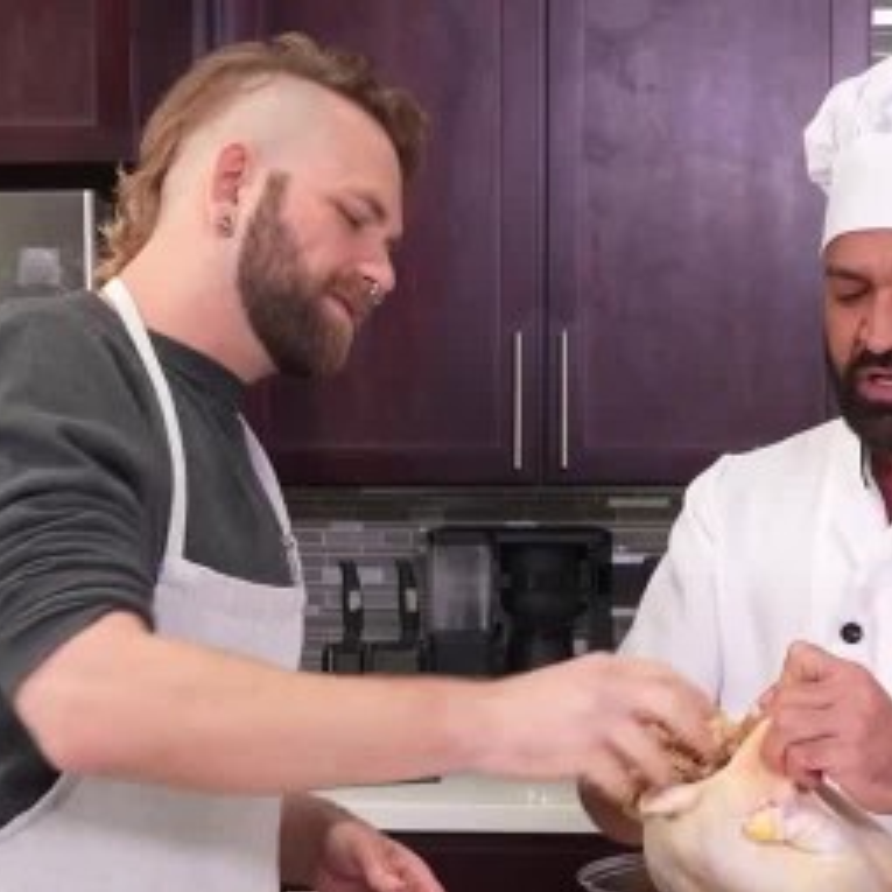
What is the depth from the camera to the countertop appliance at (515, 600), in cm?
360.2
